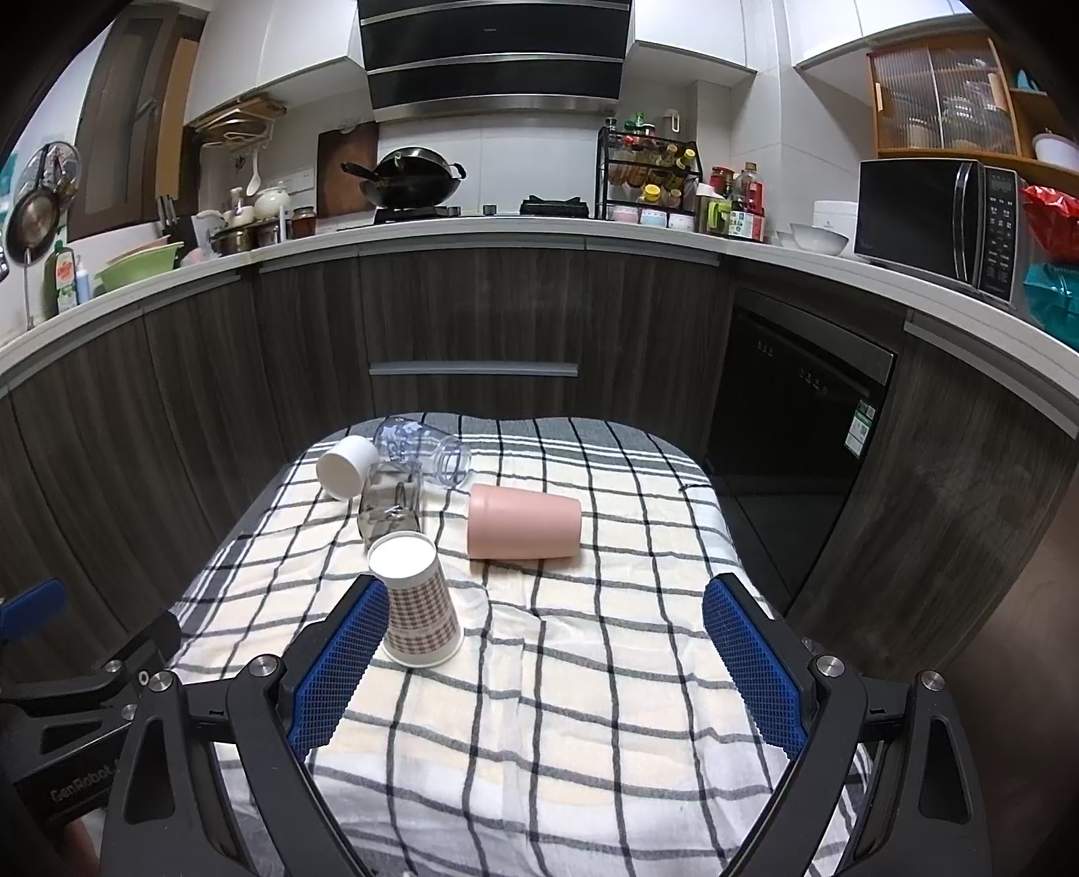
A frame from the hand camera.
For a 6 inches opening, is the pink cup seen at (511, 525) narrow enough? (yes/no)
Yes
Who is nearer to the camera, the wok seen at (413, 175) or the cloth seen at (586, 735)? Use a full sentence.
From the camera's viewpoint, the closer of the wok seen at (413, 175) and the cloth seen at (586, 735) is the cloth.
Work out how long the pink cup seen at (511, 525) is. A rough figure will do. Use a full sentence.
The actual length of the pink cup seen at (511, 525) is close to 4 inches.
